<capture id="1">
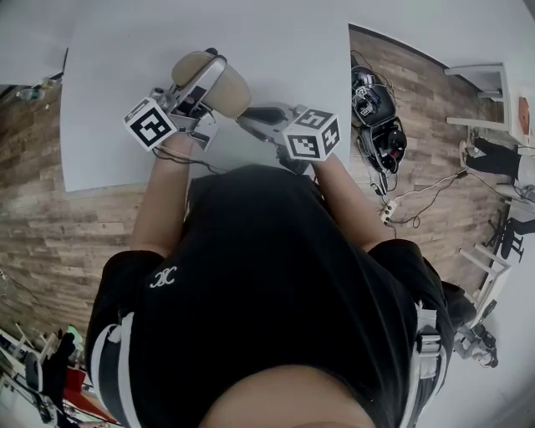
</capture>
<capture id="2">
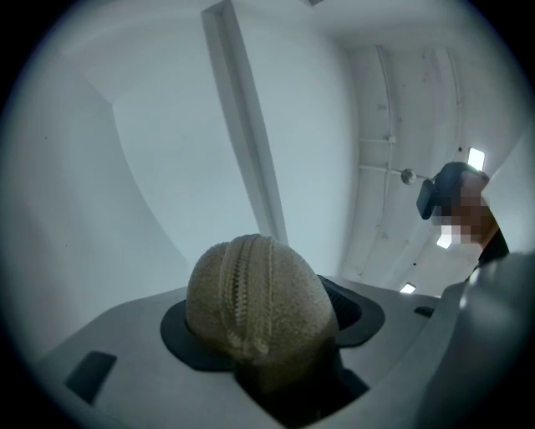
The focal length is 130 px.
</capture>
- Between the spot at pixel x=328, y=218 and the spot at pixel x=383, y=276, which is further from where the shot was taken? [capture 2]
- the spot at pixel x=383, y=276
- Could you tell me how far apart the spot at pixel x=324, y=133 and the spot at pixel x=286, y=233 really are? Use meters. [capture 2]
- 1.04 m
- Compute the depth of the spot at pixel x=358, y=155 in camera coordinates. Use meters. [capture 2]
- 1.69 m
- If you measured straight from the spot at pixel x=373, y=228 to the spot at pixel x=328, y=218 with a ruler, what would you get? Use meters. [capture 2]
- 1.28 m
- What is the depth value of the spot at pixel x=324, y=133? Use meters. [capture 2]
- 1.05 m
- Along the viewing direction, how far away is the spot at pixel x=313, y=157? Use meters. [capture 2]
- 1.05 m
